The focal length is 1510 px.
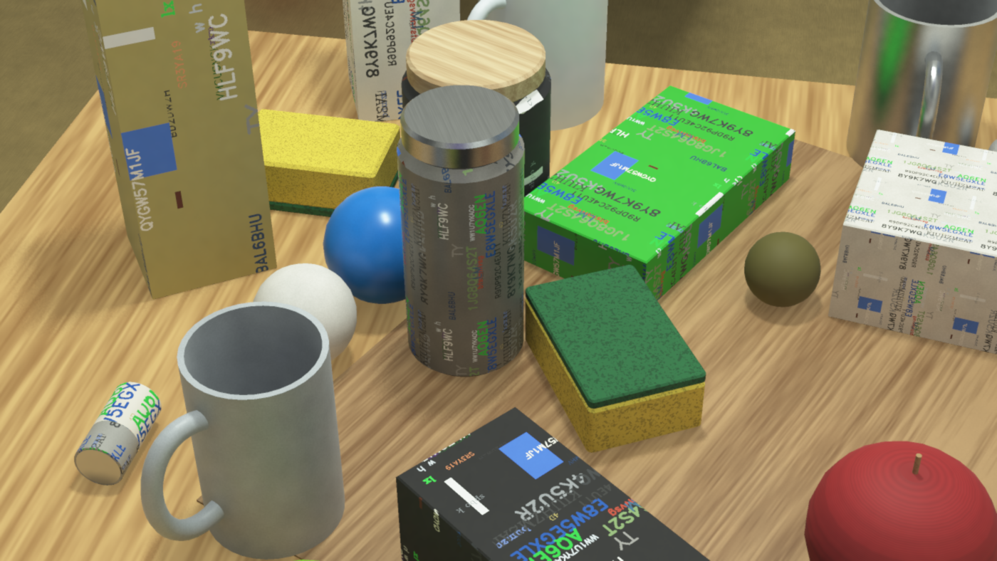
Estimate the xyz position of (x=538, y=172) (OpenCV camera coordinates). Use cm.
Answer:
(2.4, -6.4, 89.9)

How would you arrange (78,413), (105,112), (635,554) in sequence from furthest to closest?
(105,112), (78,413), (635,554)

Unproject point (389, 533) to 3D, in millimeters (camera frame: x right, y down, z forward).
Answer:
(-52, 122, 729)

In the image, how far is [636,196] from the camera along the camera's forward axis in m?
0.886

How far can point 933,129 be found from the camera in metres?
0.896

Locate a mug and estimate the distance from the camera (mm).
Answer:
[254, 438], 668 mm

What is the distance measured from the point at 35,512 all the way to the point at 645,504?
0.300 metres

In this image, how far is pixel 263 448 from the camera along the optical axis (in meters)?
0.672

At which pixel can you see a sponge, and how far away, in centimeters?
(324, 159), 92.5 centimeters

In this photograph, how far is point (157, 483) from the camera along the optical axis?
65.9cm

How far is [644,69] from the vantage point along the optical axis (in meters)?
1.080

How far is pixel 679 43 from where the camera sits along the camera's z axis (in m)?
2.461

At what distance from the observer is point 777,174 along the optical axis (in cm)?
94.5

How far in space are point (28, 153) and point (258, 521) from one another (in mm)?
1652

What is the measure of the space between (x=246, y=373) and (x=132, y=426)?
0.076m

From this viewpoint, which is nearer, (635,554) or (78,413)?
(635,554)

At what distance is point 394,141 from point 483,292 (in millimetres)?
203

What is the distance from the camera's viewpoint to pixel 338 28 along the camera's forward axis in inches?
98.83

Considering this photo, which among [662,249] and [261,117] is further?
[261,117]
